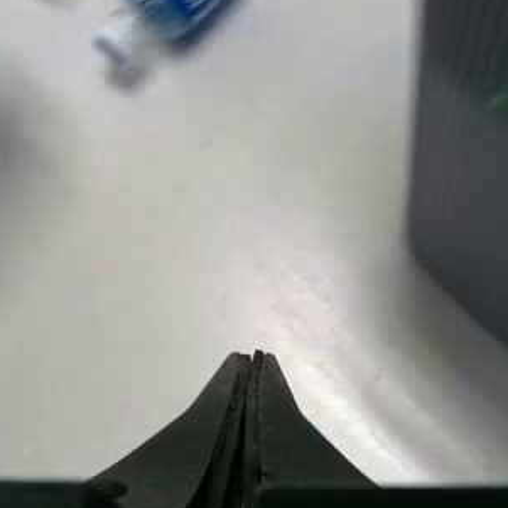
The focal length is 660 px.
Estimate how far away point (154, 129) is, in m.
0.469
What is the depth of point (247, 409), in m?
0.110
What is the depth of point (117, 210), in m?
0.451
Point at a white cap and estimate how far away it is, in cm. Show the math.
Location: (124, 41)
Edge pixels: (105, 56), (148, 30)
Size in pixels = sqrt((148 - 105)**2 + (56 - 30)**2) = 50 px
Physical size ~ 3.5 cm
Depth = focal length * physical size / size in pixels = 660 * 3.5 / 50 = 46.2 cm
